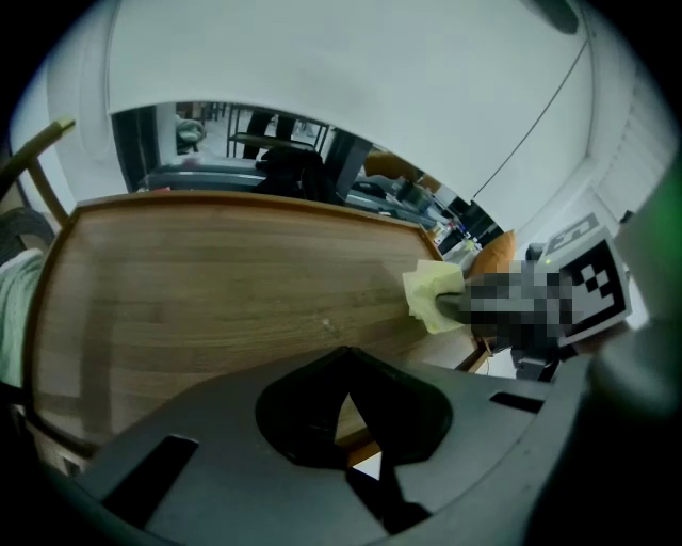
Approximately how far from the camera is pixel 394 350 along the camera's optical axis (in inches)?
6.53

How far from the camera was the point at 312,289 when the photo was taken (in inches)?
6.57

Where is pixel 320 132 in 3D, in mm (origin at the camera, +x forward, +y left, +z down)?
(1072, 201, -1130)

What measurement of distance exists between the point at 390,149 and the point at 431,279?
54.1 cm

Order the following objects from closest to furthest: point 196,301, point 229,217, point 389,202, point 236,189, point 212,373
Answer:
point 212,373 < point 196,301 < point 229,217 < point 236,189 < point 389,202

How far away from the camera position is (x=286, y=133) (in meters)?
1.184

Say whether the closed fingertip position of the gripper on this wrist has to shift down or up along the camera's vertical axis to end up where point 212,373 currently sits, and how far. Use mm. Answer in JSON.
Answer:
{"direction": "down", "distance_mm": 27}

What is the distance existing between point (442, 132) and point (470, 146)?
0.202 m

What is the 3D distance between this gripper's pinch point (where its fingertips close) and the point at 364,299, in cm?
8.1

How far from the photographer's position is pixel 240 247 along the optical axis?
15.5 centimetres

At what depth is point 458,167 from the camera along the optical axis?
60.6cm

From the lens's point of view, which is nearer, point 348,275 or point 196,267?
point 196,267

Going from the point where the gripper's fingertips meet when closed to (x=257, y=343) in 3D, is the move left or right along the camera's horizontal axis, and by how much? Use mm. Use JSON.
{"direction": "left", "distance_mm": 81}

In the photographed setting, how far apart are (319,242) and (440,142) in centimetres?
69.6

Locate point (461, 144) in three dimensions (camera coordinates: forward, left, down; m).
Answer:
(0.500, -0.511, -0.552)

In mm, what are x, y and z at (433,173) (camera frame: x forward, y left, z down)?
(610, -399, -442)

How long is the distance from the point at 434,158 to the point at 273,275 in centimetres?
76.6

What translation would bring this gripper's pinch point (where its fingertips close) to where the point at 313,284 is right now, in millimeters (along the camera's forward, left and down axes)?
(61, 41, -39)

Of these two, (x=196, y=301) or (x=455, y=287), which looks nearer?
(x=196, y=301)

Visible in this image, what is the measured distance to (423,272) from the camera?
20.6 centimetres

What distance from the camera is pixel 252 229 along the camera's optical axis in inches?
6.74

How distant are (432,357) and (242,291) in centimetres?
23.3

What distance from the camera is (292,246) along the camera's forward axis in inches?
7.23

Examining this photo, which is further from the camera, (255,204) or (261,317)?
(255,204)

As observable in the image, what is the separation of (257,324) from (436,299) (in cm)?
21.1

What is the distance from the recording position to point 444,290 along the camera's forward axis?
0.188 m

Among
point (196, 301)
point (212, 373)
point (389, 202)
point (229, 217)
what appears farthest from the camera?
point (389, 202)
